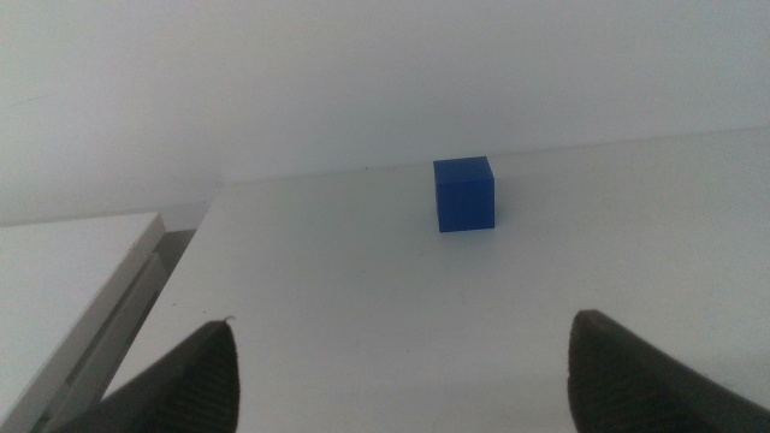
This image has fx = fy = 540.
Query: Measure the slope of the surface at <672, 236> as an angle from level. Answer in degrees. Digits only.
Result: 0
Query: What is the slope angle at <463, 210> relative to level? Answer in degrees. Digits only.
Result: 83
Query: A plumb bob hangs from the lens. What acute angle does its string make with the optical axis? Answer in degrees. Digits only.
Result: 60
